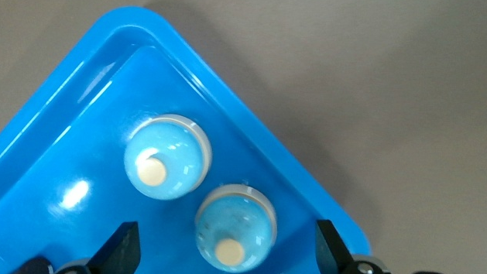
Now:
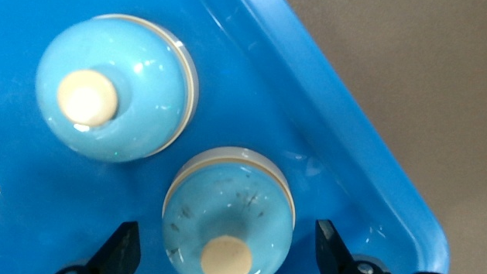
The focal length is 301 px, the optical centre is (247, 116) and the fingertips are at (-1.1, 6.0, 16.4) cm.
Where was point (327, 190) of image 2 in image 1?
[296, 207]
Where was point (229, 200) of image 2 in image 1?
[230, 219]
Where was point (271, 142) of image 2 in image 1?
[258, 179]
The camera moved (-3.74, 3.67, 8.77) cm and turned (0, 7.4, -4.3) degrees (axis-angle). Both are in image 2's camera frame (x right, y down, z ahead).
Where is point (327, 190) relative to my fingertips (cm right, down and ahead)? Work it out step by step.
Same point in image 1: (296, 207)
Lens distortion: small
Without the rotation = (296, 207) rotated by (0, -7.4, 4.3) degrees = (250, 208)
Disparity in x = 250 - 327 = -77 px
Pixels from centre = 250 - 247 = 3 px
Depth = (focal length × move right - pixels from centre × move ahead) / disparity = (301 × (-3.74) - 3 × 8.77) / (-77) = (-1125.74 - 26.31) / (-77) = -1152.05 / (-77) = 15.0 cm
Right of the camera = (x - centre x) × depth / focal length = (327 - 247) × 15.0 / 301 = 4.0 cm
Down from the camera = (y - centre y) × depth / focal length = (190 - 116) × 15.0 / 301 = 3.7 cm
Offset = (right, down, depth) - fingertips = (4.0, 3.7, 15.0) - (-1.1, 6.0, 16.4) = (5.1, -2.3, -1.4) cm
Would the fingertips close on that exact spot? no
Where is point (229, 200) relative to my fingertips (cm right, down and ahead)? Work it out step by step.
Same point in image 1: (230, 219)
Lens distortion: small
Without the rotation = (230, 219) rotated by (0, -7.4, 4.3) degrees = (183, 218)
Disparity in x = 183 - 229 = -46 px
Pixels from centre = 183 - 247 = -64 px
Depth = (focal length × move right - pixels from centre × move ahead) / disparity = (301 × (-3.74) - (-64) × 8.77) / (-46) = (-1125.74 - (-561.28)) / (-46) = -564.46 / (-46) = 12.3 cm
Right of the camera = (x - centre x) × depth / focal length = (229 - 247) × 12.3 / 301 = -0.7 cm
Down from the camera = (y - centre y) × depth / focal length = (200 - 116) × 12.3 / 301 = 3.4 cm
Offset = (right, down, depth) - fingertips = (-0.7, 3.4, 12.3) - (-1.1, 6.0, 16.4) = (0.4, -2.6, -4.1) cm
Would the fingertips close on that exact spot? no
